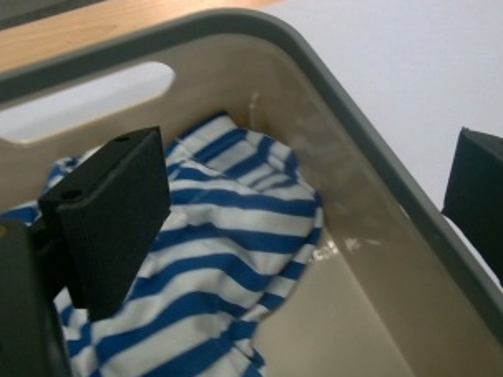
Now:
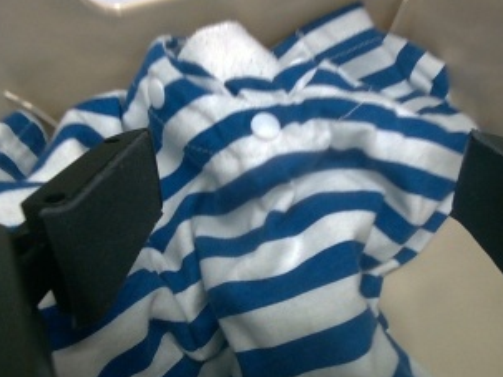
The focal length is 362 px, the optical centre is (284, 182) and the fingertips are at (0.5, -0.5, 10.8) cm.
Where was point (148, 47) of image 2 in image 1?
[50, 168]
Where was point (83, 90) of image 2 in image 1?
[1, 205]
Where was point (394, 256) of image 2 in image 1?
[258, 302]
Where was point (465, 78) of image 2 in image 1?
[309, 157]
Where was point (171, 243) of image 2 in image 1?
[71, 318]
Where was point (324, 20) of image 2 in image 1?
[195, 128]
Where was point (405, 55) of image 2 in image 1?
[263, 145]
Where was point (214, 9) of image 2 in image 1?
[107, 133]
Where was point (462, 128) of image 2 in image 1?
[298, 196]
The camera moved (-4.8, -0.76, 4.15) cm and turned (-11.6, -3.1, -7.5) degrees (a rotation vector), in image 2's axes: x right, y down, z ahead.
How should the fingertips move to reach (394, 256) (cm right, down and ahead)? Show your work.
In image 1: (258, 302)
Lens distortion: small
Corrected for the turn = (258, 302) rotated by (11.6, 3.1, 7.5) degrees = (268, 222)
Shift in x = 268 - 394 = -126 px
Pixels from centre = 268 - 284 = -16 px
Depth = (focal length * move right - pixels from centre * move ahead) / shift = (362 * (-4.8) - (-16) * 4.15) / (-126) = (-1737.6 - (-66.4)) / (-126) = -1671.2 / (-126) = 13.3 cm
Right of the camera = (x - centre x) * depth / focal length = (394 - 284) * 13.3 / 362 = 4.0 cm
Down from the camera = (y - centre y) * depth / focal length = (256 - 182) * 13.3 / 362 = 2.7 cm
From the fingertips = (right, down, depth) - fingertips = (4.0, 2.7, 13.3) - (0.5, -0.5, 10.8) = (3.5, 3.2, 2.5) cm
Would the fingertips close on that exact spot? no
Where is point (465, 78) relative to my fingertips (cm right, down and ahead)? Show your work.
In image 1: (309, 157)
Lens distortion: small
Corrected for the turn = (309, 157) rotated by (11.6, 3.1, 7.5) degrees = (338, 86)
Shift in x = 338 - 465 = -127 px
Pixels from centre = 338 - 284 = 54 px
Depth = (focal length * move right - pixels from centre * move ahead) / shift = (362 * (-4.8) - 54 * 4.15) / (-127) = (-1737.6 - 224.1) / (-127) = -1961.7 / (-127) = 15.4 cm
Right of the camera = (x - centre x) * depth / focal length = (465 - 284) * 15.4 / 362 = 7.7 cm
Down from the camera = (y - centre y) * depth / focal length = (78 - 182) * 15.4 / 362 = -4.4 cm
From the fingertips = (right, down, depth) - fingertips = (7.7, -4.4, 15.4) - (0.5, -0.5, 10.8) = (7.2, -3.9, 4.6) cm
Would the fingertips close on that exact spot? no
